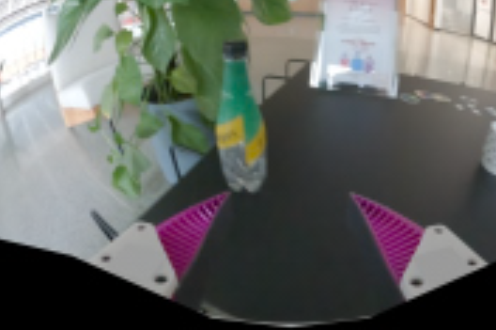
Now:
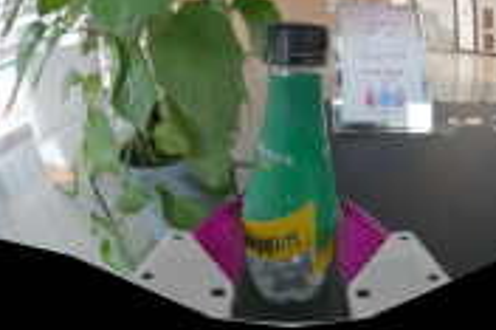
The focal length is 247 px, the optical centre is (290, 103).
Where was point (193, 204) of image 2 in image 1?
[194, 131]
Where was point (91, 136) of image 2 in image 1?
[121, 76]
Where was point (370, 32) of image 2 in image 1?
[351, 8]
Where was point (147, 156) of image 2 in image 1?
[163, 95]
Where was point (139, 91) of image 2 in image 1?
[163, 44]
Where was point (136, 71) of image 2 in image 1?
[162, 29]
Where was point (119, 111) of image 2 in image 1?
[147, 57]
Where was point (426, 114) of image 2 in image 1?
[393, 82]
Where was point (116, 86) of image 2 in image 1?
[147, 39]
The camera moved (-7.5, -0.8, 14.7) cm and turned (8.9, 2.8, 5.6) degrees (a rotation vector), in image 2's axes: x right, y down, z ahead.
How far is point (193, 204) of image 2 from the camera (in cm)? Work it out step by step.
Match in image 1: (194, 131)
Lens distortion: too large to triangulate
Depth by eye ≈ 42.9 cm
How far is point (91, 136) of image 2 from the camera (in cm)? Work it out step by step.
Match in image 1: (121, 76)
Lens distortion: too large to triangulate
Depth by eye ≈ 35.6 cm
